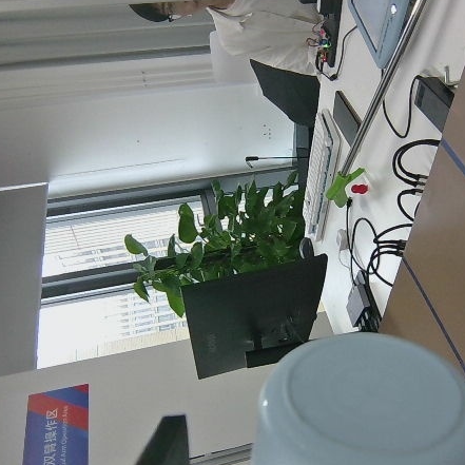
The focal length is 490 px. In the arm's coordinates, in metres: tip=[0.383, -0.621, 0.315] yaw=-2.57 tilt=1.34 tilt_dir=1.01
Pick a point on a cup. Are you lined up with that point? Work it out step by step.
Cup: at (369, 427)
Where the gripper would land if it went straight down: (332, 424)
Gap right in the image: about 0.017 m
Gap up in the image: about 0.017 m
Image right, in the arm's axes = (cos(yaw), sin(yaw)) = (cos(-2.57), sin(-2.57)) = (-0.841, -0.541)
Image up, in the arm's axes = (-sin(yaw), cos(yaw)) = (0.541, -0.841)
Move = gap right * image right + gap up * image up = 0.017 * (-0.841, -0.541) + 0.017 * (0.541, -0.841) = (-0.005, -0.023) m
New position = tip + move = (0.383, -0.621) + (-0.005, -0.023) = (0.378, -0.644) m
Length of the move = sqrt((-0.005)^2 + (-0.023)^2) = 0.024 m
Lined up (within 0.02 m)? 0.024 >= 0.02, so no
